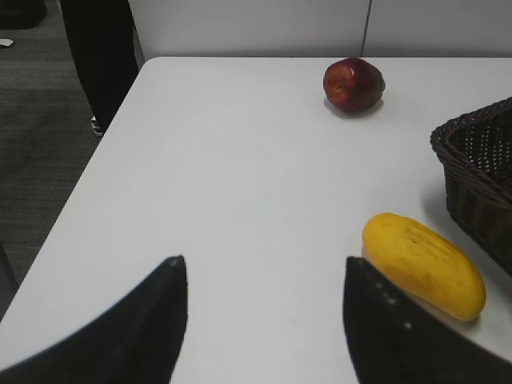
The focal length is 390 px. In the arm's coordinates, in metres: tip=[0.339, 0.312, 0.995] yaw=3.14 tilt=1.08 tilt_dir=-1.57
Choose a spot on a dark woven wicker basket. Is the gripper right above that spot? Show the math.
Dark woven wicker basket: pixel (481, 171)
Going straight down, the gripper lands: below the picture
Offset right in the picture ~ 0.196 m
Offset up in the picture ~ 0.186 m
Picture right, in the arm's axes = (cos(yaw), sin(yaw)) = (cos(3.14), sin(3.14)) = (-1.000, 0.002)
Picture up, in the arm's axes = (-sin(yaw), cos(yaw)) = (-0.002, -1.000)
Move = offset right * picture right + offset up * picture up = 0.196 * (-1.000, 0.002) + 0.186 * (-0.002, -1.000) = (-0.196, -0.186) m
Target = tip + move = (0.339, 0.312) + (-0.196, -0.186) = (0.143, 0.126) m
Length of the move = sqrt((-0.196)**2 + (-0.186)**2) = 0.270 m
Lined up (within 0.02 m)? 0.270 >= 0.02, so no
